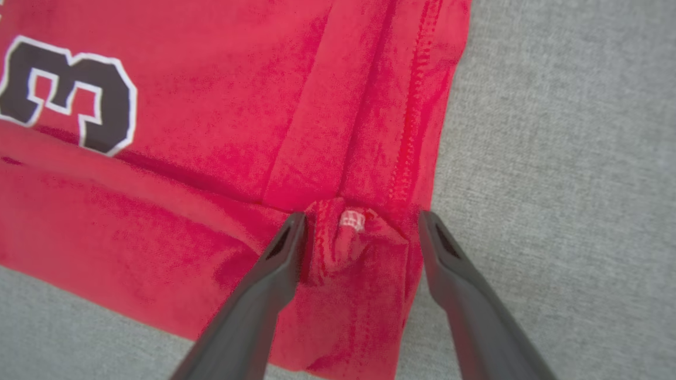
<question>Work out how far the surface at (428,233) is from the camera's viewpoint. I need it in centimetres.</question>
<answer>9.2 cm</answer>
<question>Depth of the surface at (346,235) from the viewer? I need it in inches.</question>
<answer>4.0 in</answer>
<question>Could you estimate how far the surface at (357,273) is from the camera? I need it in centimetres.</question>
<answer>11.0 cm</answer>
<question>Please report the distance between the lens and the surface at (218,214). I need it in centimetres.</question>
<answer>11.6 cm</answer>
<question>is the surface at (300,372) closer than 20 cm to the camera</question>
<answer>yes</answer>
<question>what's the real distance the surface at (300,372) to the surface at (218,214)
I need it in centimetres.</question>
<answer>7.3 cm</answer>
